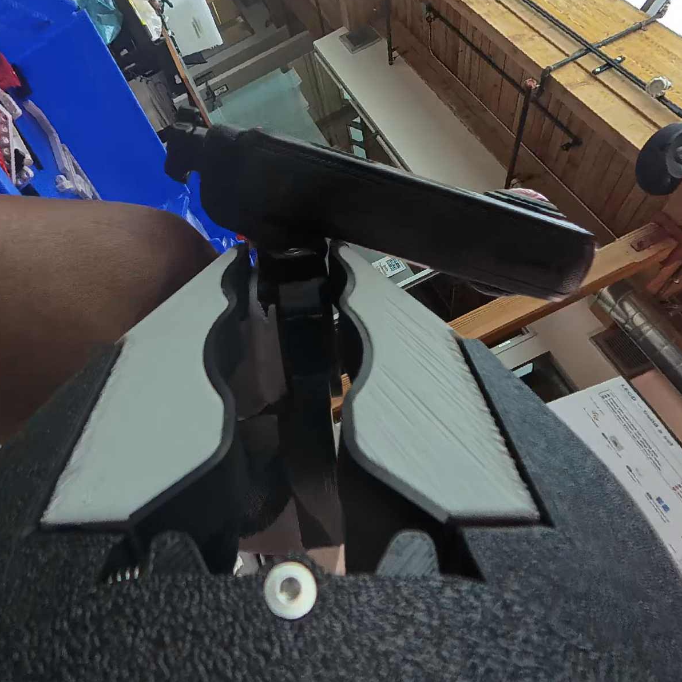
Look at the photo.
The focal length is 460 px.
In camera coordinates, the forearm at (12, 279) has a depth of 10.8 centimeters.
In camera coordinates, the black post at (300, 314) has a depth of 12.6 centimeters.
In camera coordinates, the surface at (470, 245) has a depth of 13.6 centimeters.
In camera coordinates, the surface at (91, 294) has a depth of 11.7 centimeters.
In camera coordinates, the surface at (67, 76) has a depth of 43.0 centimeters.
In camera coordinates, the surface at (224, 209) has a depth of 12.6 centimeters.
